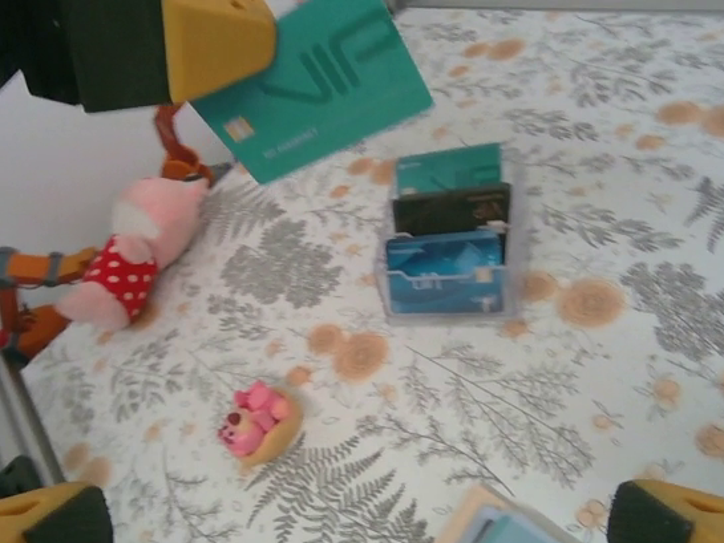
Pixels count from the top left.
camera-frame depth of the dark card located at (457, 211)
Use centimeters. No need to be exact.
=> 39 cm.
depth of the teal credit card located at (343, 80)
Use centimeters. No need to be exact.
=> 19 cm.
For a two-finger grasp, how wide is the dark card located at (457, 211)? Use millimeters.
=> 31 mm.
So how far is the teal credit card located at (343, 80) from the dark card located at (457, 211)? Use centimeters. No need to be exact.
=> 21 cm.
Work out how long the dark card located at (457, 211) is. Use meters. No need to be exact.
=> 0.09 m.
